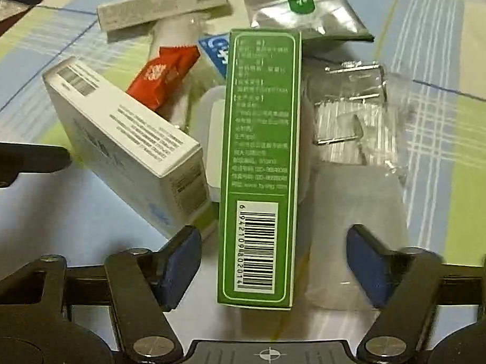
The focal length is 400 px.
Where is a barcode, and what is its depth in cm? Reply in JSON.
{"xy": [257, 248], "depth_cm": 15.1}
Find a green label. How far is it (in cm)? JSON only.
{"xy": [302, 5], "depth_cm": 27.3}
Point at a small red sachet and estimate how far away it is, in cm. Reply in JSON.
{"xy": [164, 78], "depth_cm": 26.1}
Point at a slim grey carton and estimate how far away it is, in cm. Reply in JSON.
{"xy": [164, 9], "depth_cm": 35.4}
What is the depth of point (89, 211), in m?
0.230
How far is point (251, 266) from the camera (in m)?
0.151
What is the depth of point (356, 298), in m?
0.189
